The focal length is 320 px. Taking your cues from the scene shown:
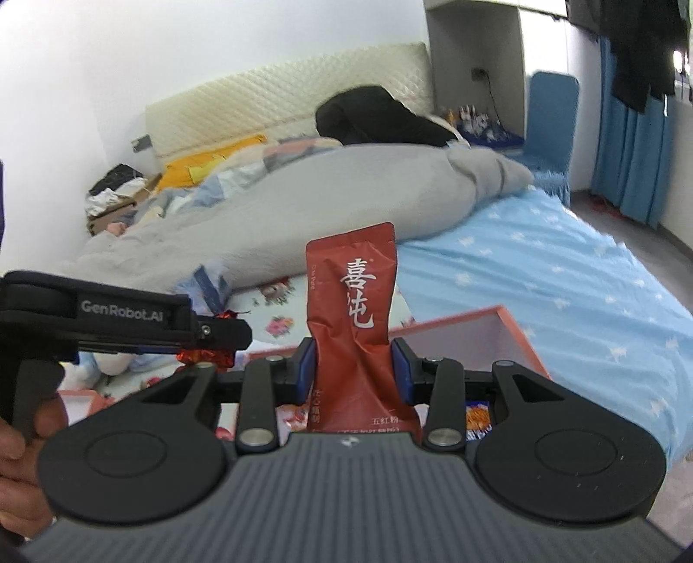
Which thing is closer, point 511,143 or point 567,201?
point 567,201

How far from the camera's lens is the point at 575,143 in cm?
164.1

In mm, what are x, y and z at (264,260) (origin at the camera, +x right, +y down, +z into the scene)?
(-189, -15, 681)

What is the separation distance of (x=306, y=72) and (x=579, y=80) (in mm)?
1723

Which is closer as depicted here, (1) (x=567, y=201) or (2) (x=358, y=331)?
(2) (x=358, y=331)

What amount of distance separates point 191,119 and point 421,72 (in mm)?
1455

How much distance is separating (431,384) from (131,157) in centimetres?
244.6

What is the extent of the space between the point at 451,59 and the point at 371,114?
1109mm

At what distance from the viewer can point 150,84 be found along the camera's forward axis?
1.543m

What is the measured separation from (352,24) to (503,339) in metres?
1.980

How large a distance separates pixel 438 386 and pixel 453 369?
0.49 inches

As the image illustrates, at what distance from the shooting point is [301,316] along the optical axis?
60.1cm

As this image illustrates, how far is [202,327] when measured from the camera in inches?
5.23

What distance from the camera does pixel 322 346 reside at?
14.4cm

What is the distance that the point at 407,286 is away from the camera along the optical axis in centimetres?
61.4

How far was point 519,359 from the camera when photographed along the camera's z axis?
1.116 ft

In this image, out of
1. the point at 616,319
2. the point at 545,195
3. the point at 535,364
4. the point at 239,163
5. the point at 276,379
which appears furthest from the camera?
the point at 239,163

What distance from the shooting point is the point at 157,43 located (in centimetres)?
140.3

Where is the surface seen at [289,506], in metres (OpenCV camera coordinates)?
(-0.010, 0.037, 0.039)

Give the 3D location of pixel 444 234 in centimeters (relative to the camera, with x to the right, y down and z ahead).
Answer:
(22.2, -8.0, 75.1)

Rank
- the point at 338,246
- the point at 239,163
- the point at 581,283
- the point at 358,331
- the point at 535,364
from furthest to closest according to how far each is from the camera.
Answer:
the point at 239,163, the point at 581,283, the point at 535,364, the point at 338,246, the point at 358,331

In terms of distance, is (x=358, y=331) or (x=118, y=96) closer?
(x=358, y=331)

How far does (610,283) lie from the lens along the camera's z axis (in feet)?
1.676
